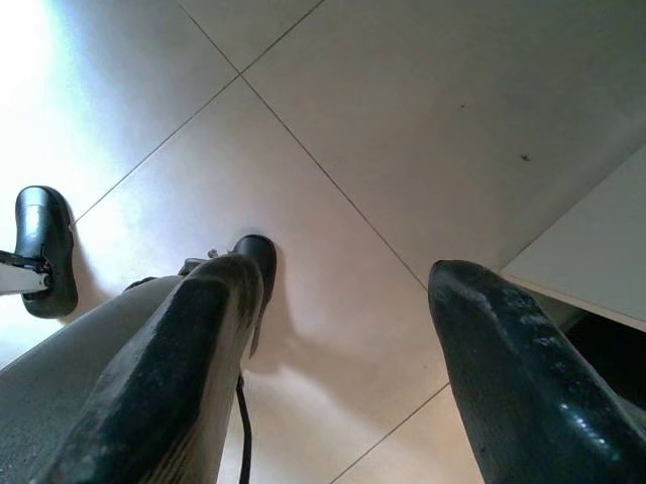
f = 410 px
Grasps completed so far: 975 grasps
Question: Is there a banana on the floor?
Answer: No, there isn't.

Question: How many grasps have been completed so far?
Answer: So far, 975 grasps have been completed.

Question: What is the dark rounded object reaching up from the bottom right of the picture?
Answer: It is one of the gripper's fingers.

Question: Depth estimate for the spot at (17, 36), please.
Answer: 57.2 centimeters.

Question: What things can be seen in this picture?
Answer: Gripper fingers, tiled floor, black rounded feet, a cable, a white panel

